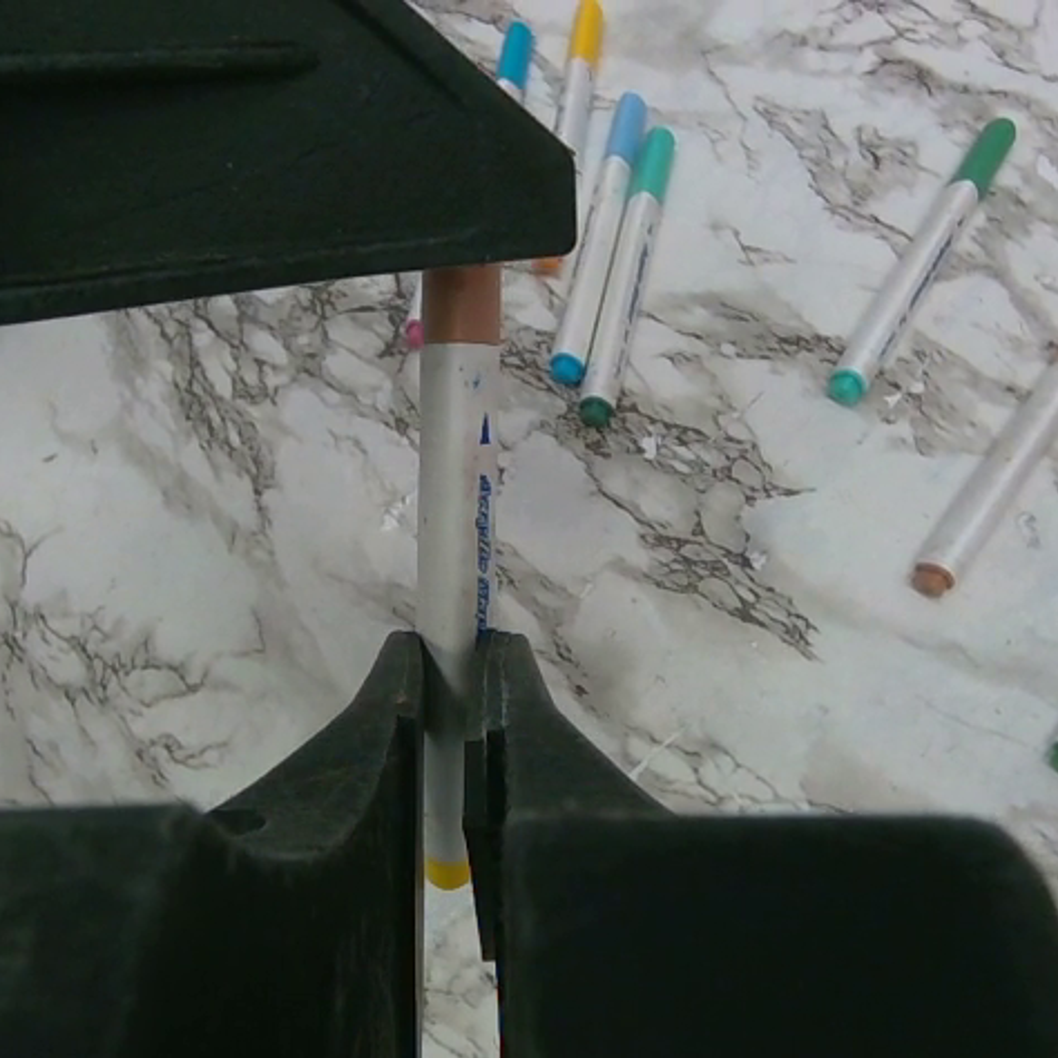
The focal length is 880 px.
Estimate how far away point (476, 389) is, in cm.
13.6
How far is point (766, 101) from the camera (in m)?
0.347
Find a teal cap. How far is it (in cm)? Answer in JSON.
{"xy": [994, 143], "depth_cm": 31.8}
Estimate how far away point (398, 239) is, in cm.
10.5
